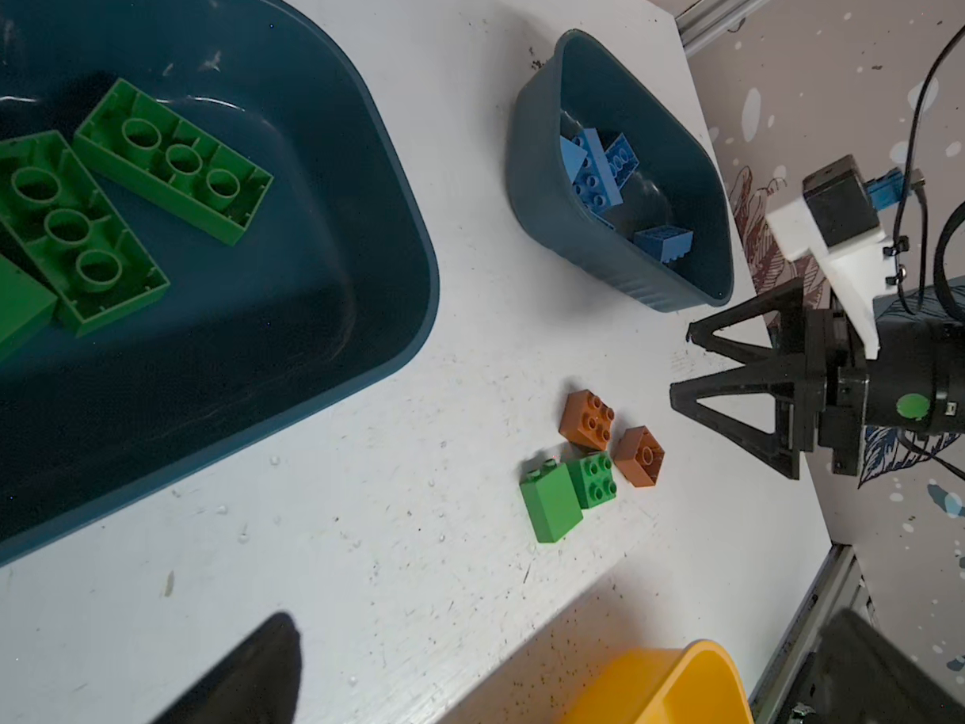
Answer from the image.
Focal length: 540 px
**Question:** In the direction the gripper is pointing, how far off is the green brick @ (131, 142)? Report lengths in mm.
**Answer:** Roughly 163 mm.

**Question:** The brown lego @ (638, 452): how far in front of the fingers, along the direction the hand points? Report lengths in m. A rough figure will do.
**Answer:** I'd say 0.27 m.

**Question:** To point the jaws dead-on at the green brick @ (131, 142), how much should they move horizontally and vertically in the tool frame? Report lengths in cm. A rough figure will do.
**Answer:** It's 17 cm left and 5 cm up in the gripper's frame.

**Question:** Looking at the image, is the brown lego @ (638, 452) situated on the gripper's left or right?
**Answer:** Right, that's it.

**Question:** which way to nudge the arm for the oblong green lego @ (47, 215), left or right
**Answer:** Should be left.

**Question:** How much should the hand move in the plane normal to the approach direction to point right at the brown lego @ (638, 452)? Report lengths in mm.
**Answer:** The in-plane displacement from the gripper axis to the brown lego @ (638, 452) amounts to 66 mm right and 178 mm down.

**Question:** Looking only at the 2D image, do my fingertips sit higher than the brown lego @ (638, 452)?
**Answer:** No.

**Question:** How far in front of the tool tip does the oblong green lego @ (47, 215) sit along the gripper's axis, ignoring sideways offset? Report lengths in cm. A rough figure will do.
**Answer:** Estimated 13 cm.

